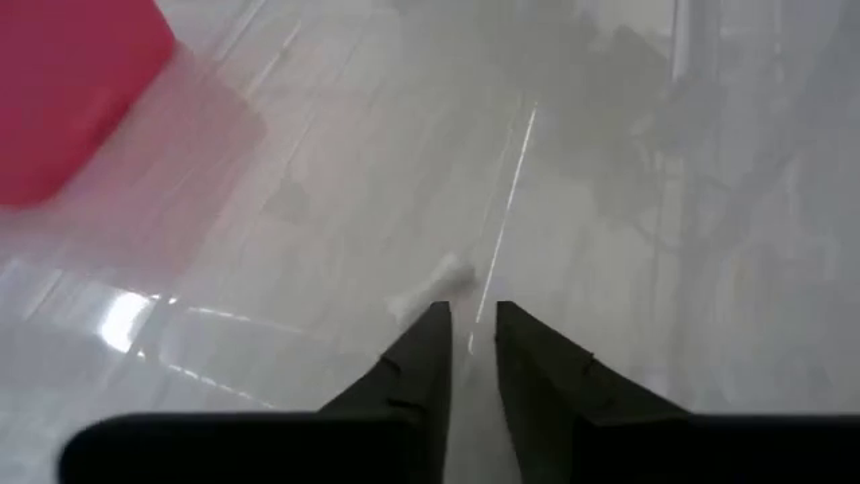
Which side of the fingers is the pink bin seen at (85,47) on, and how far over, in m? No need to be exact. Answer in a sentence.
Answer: The lateral move that lines the hand up with the pink bin seen at (85,47) is 0.15 m to the left.
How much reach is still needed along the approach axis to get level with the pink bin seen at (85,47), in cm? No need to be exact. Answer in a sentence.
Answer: The gripper's remaining advance to be level with the pink bin seen at (85,47) is 9 cm.
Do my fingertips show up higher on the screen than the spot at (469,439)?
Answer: Yes.
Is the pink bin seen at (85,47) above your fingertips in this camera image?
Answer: Yes.
